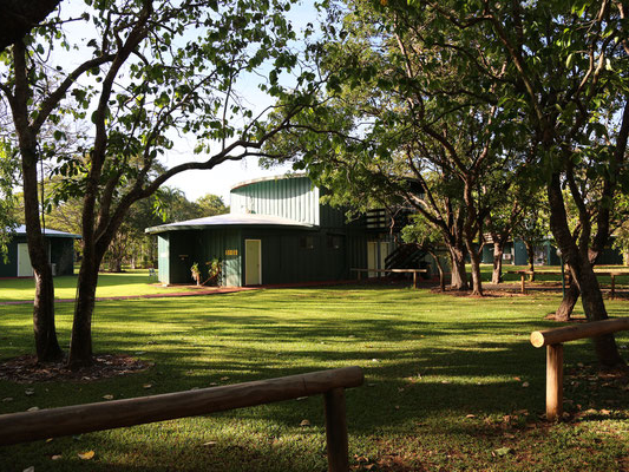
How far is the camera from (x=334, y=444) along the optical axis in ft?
9.63

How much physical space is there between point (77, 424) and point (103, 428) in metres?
0.14

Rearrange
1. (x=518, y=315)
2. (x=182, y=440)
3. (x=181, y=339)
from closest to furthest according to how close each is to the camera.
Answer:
(x=182, y=440) → (x=181, y=339) → (x=518, y=315)

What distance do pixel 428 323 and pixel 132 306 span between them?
31.4ft

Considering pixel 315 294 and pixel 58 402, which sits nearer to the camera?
pixel 58 402

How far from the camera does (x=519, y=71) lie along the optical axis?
5680 millimetres

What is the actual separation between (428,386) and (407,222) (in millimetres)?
21478

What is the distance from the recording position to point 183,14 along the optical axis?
7.42 meters

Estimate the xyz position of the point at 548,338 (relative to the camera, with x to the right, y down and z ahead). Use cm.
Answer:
(217, 95, 421)

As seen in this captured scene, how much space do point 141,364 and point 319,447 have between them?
3.97 m

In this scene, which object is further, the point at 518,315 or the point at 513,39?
the point at 518,315

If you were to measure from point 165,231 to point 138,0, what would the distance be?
19.0m

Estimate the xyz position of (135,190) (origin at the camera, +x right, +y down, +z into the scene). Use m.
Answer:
(-2.59, -0.66, 6.64)

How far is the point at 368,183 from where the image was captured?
17389mm

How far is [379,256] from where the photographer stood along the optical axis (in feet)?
95.2

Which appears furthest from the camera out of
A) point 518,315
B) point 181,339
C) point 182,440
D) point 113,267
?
point 113,267

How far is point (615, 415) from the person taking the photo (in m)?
4.49

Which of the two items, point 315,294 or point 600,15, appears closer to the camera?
point 600,15

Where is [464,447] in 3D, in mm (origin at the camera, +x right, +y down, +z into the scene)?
(1264, 1785, 3826)

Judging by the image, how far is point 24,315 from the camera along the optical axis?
12.1 meters

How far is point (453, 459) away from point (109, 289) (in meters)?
21.3

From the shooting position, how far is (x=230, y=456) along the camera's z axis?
12.2 ft

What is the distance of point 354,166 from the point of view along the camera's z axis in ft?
24.2
